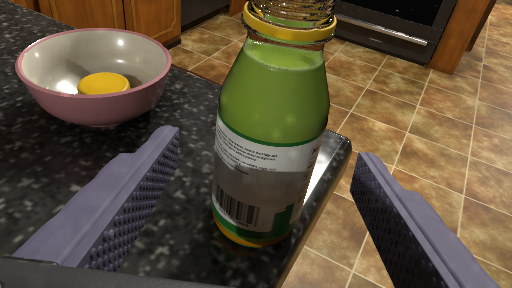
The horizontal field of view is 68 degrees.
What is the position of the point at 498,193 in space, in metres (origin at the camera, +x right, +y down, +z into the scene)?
(1.075, 0.219, 1.685)

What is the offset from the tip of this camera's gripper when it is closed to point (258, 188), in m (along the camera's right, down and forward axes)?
(-0.004, 0.014, -0.015)

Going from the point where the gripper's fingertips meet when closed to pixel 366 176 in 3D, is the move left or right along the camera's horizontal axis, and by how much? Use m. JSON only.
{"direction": "right", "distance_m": 0.048}

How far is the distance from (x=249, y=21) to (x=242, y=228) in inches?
4.50

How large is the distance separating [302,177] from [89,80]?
0.21 m

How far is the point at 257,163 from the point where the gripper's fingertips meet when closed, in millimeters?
26

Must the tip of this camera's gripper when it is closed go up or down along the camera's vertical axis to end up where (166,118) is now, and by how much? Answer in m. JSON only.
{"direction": "up", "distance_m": 0.030}

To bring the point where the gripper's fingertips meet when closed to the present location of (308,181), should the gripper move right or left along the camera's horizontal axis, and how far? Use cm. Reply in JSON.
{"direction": "right", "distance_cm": 2.3}

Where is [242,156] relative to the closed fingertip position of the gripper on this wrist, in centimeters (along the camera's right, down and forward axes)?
(-1.2, -0.3, -2.5)

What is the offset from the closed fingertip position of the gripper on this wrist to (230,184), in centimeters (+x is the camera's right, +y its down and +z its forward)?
(-1.9, 1.3, -0.8)

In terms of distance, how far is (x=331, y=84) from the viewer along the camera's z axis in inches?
89.20

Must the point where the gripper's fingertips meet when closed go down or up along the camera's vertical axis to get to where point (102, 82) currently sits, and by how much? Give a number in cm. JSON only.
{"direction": "up", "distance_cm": 5.9}

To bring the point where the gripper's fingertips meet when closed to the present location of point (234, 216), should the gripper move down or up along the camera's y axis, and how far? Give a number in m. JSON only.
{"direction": "down", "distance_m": 0.032}

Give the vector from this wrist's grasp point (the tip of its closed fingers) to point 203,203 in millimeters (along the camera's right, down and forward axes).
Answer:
(-40, 31, 43)

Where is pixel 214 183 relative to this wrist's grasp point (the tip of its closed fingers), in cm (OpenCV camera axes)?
(-2.9, 1.4, 0.9)

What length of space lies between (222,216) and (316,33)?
0.387 feet

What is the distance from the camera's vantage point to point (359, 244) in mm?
1376

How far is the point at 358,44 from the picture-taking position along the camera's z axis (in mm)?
2757

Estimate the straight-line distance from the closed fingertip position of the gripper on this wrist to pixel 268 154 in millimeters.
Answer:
30

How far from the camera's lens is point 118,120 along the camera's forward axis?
27.8cm
